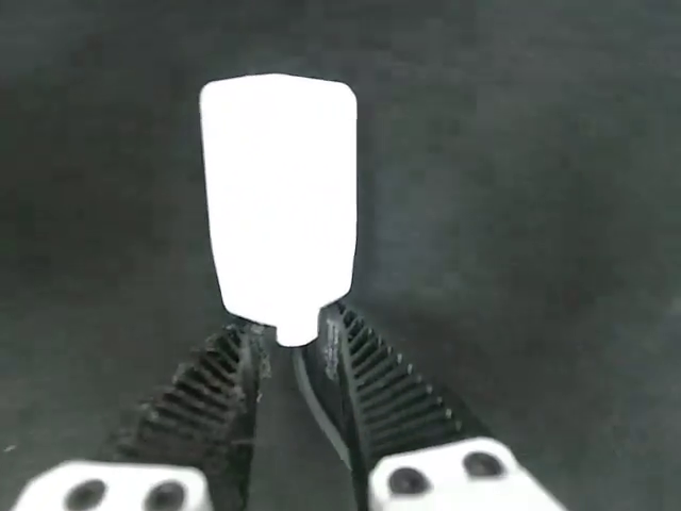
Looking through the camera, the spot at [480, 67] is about 0.12 m away.
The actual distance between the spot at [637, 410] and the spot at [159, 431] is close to 0.15 m.
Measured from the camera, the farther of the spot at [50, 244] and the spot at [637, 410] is the spot at [637, 410].
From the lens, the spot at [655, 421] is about 0.16 m away.
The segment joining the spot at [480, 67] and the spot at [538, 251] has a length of 0.05 m.
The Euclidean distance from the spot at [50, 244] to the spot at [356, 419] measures 0.09 m.
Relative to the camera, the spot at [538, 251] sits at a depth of 0.14 m.
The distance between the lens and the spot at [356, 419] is 0.09 m.
